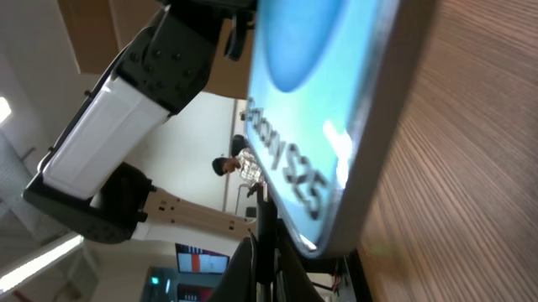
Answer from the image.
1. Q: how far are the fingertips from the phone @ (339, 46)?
74 millimetres
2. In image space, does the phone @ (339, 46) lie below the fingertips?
no
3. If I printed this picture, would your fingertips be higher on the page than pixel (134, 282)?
yes
